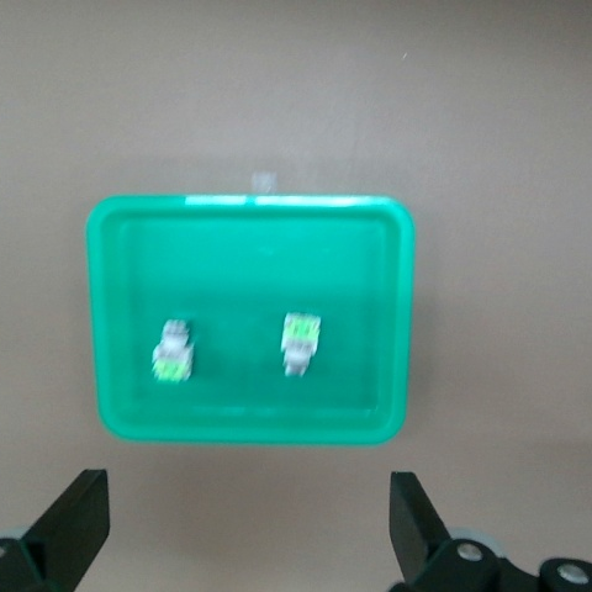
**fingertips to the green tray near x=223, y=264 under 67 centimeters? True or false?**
true

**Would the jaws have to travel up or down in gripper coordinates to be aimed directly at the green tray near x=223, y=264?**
up

